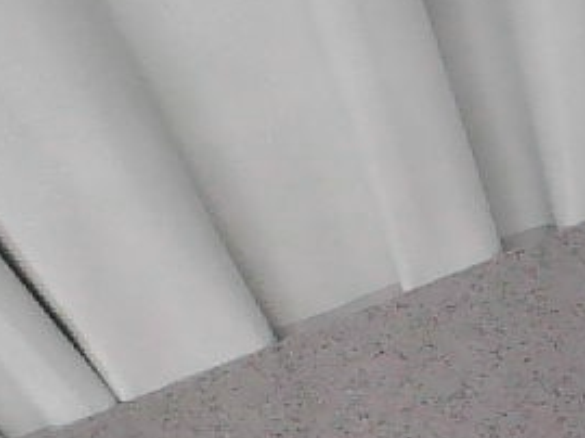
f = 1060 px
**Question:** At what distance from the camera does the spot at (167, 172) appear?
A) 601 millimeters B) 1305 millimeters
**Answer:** A

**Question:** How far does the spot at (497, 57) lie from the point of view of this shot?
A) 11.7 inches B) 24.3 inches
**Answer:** B

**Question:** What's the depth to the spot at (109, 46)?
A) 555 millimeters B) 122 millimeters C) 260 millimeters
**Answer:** A

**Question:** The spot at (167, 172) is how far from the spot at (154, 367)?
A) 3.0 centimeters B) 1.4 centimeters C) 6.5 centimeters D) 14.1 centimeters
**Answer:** D

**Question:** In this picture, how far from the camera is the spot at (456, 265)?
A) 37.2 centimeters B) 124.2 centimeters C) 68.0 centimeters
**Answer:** C

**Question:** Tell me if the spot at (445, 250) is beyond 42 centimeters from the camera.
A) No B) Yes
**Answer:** B

